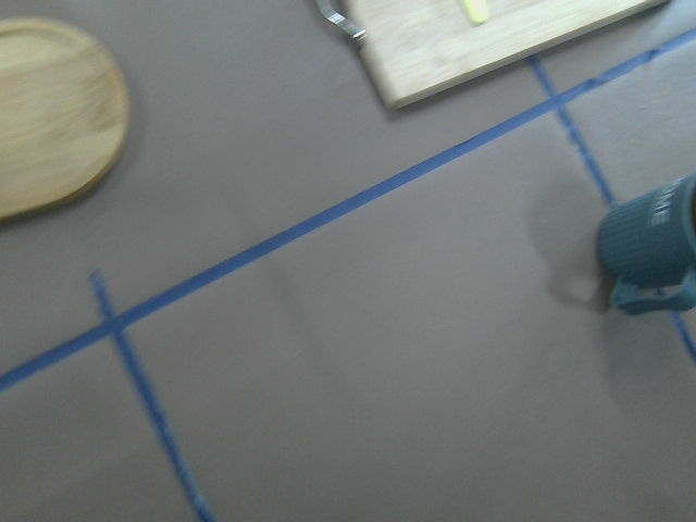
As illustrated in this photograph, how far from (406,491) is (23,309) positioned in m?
0.296

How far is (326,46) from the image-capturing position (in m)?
0.415

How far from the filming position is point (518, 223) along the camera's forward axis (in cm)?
42.1

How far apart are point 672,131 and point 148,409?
50.5 cm

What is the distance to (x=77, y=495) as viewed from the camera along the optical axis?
329 millimetres

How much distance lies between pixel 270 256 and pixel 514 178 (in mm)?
215

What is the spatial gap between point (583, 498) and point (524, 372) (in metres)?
0.106

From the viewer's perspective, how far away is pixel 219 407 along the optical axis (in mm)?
354

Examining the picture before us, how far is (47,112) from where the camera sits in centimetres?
36.2

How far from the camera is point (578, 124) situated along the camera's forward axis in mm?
449

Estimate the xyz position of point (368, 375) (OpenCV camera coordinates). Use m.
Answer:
(0.015, 0.083, 0.377)

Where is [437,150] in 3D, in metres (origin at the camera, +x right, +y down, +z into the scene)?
(0.074, -0.094, 0.418)

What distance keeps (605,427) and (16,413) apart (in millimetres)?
432

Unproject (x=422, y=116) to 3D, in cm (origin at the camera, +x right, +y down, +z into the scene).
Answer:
(6.1, -12.2, 42.1)

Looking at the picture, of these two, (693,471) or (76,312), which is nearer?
(76,312)

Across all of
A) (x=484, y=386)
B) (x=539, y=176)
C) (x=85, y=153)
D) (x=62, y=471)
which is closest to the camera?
(x=62, y=471)

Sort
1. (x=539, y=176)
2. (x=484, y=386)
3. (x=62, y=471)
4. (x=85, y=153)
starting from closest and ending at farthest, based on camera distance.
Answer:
(x=62, y=471) < (x=85, y=153) < (x=484, y=386) < (x=539, y=176)

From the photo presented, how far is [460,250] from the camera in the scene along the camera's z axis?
407 mm

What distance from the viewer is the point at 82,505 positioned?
0.328 m

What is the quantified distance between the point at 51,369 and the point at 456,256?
30.3cm

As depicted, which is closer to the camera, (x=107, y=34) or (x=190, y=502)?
(x=190, y=502)

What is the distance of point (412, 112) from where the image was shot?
0.420 metres

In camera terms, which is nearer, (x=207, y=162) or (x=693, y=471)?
(x=207, y=162)
